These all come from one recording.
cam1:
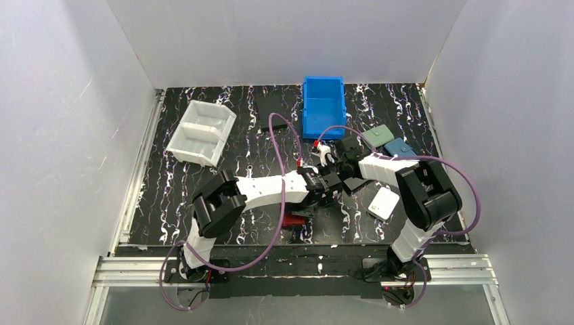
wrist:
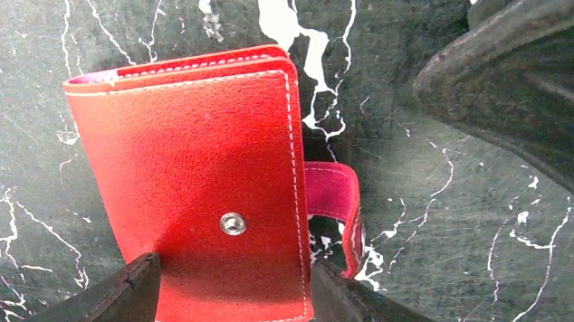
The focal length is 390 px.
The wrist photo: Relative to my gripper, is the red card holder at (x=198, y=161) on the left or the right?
Left
